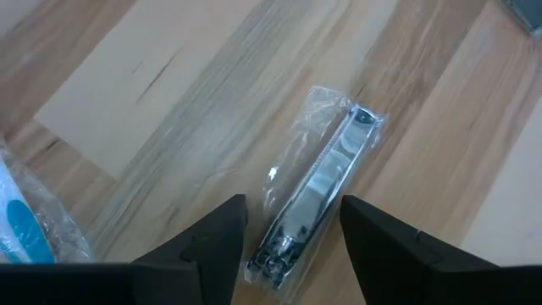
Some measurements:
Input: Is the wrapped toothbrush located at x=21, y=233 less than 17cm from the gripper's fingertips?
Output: yes
